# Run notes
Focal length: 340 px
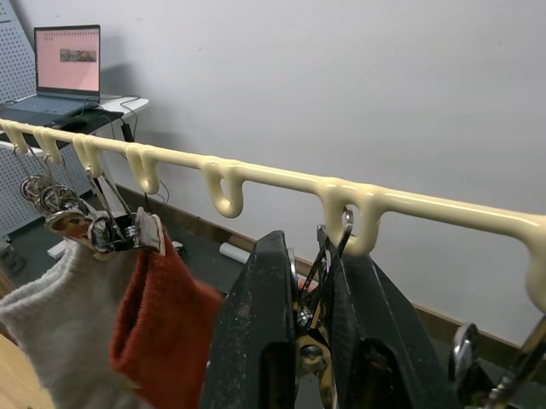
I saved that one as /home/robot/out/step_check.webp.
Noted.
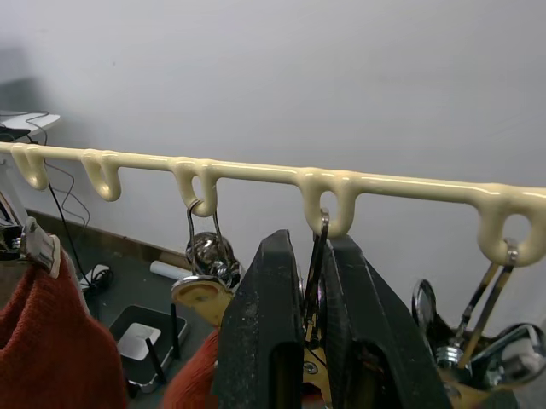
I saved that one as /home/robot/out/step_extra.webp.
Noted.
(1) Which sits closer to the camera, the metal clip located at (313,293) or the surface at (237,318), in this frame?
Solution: the surface at (237,318)
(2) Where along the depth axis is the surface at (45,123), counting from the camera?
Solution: 90.7 centimeters
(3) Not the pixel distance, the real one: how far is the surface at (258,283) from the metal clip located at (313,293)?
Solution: 2.1 centimeters
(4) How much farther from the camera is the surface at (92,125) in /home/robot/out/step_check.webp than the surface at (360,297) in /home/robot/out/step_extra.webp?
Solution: 84.8 centimeters
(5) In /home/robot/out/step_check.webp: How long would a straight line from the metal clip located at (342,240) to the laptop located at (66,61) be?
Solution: 130.4 centimeters
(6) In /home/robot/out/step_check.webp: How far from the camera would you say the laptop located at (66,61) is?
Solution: 107.5 centimeters
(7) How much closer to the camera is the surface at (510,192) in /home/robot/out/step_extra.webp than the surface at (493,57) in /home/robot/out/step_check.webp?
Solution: 53.5 centimeters
